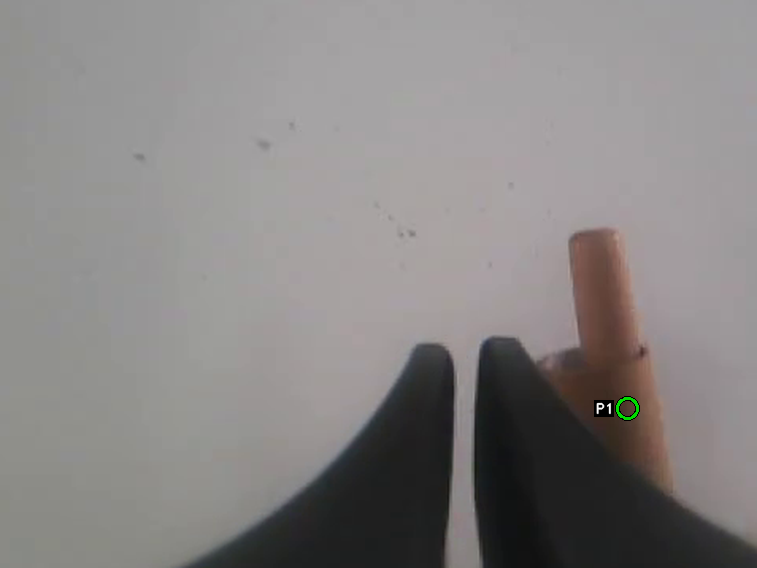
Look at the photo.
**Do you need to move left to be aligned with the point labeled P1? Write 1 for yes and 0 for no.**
0

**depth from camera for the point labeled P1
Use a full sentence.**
The point labeled P1 sits 31.4 centimetres from the camera.

